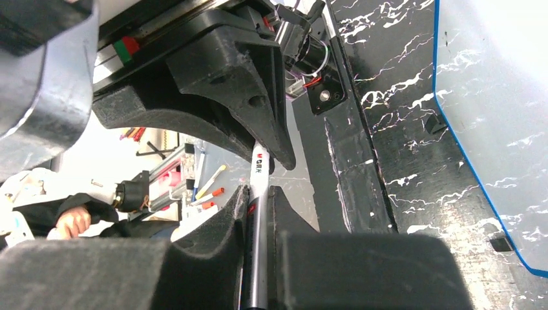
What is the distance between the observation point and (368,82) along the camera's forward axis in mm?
439

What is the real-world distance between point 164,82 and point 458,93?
0.365m

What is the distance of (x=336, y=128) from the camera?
0.470m

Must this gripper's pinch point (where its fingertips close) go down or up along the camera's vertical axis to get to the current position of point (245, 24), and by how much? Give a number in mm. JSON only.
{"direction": "up", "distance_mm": 68}

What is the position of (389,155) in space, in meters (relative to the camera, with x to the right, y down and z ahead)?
(0.163, -0.004, 0.397)

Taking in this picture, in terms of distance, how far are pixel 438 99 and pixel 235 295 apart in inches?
15.15

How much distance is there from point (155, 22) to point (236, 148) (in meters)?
0.084

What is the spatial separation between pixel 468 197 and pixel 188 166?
2.208 ft

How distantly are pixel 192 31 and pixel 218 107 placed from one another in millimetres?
58

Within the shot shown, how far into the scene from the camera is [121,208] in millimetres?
925

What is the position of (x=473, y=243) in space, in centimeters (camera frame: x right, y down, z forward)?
(22.5, 9.7, 31.3)

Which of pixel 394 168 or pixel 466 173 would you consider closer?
pixel 466 173

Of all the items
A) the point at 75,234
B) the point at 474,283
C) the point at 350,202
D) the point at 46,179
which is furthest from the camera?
the point at 46,179

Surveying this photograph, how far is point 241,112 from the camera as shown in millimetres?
128

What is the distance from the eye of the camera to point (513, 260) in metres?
0.288

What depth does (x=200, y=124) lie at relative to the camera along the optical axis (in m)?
0.132

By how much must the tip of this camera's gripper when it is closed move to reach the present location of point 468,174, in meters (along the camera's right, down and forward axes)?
(0.236, 0.002, 0.176)

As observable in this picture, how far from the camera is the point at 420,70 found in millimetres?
383

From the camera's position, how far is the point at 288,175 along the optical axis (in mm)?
532

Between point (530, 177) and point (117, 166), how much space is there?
230.5cm

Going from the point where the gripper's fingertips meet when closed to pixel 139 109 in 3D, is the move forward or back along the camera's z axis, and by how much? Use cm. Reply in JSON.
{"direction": "back", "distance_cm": 5.1}

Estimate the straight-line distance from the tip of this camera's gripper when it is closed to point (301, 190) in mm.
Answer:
362

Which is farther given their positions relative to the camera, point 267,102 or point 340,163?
point 340,163

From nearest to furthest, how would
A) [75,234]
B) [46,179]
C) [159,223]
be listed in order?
[75,234], [46,179], [159,223]

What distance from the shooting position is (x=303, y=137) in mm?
519

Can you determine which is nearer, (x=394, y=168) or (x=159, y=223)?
(x=394, y=168)

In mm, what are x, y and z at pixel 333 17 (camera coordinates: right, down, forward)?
(108, -256, 506)
